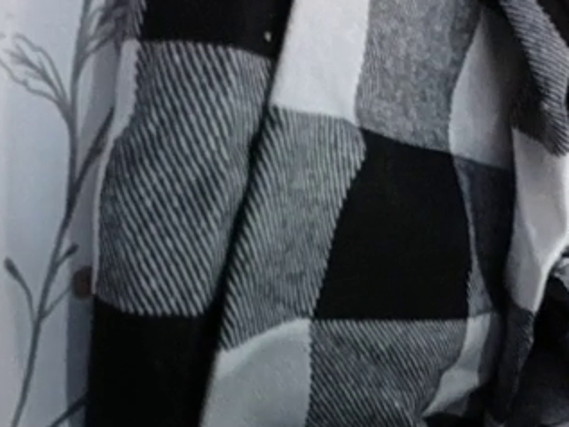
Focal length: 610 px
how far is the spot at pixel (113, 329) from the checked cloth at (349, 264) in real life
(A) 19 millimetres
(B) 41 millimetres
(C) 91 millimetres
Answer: B
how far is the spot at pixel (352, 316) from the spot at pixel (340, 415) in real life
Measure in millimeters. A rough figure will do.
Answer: 20 millimetres.
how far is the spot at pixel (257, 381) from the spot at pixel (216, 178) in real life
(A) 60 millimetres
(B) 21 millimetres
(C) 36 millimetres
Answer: C
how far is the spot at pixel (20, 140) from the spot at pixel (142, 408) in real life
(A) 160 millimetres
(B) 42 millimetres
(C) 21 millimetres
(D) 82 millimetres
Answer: B
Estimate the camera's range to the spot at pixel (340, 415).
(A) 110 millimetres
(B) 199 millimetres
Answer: A
